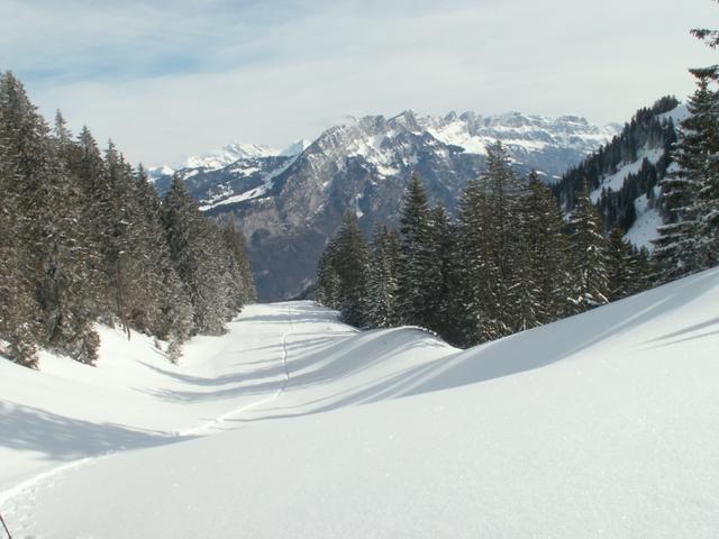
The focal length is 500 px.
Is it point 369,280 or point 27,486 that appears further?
point 369,280

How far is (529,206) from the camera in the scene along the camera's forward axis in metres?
33.0

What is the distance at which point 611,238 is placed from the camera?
132 feet

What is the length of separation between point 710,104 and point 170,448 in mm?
25855

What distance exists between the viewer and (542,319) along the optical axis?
33.3m

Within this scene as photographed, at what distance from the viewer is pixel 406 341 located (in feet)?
94.3

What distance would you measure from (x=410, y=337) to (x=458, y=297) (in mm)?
7334

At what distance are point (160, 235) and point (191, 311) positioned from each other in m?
7.72

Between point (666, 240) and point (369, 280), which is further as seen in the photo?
point (369, 280)

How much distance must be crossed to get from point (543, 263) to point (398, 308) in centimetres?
1181

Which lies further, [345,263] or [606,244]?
[345,263]

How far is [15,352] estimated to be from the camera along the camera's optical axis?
21297mm

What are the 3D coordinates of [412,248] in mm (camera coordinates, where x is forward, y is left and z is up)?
(37969, -4057, 1580)

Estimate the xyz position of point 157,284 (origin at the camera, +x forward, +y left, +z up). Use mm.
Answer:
(42781, 17276, -1299)

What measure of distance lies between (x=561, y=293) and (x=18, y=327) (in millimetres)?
29784

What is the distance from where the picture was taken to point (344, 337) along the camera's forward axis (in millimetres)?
44250

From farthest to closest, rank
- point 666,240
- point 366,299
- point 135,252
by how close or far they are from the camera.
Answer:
point 366,299 → point 135,252 → point 666,240

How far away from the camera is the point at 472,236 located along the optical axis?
106 ft

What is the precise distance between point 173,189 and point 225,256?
24.1m

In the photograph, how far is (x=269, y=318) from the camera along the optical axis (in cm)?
6919

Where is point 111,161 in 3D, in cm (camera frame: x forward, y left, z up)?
(4638, 2300, 1007)

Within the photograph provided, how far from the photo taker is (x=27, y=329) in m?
21.9

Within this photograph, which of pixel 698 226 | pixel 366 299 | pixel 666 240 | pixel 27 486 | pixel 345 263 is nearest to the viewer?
pixel 27 486
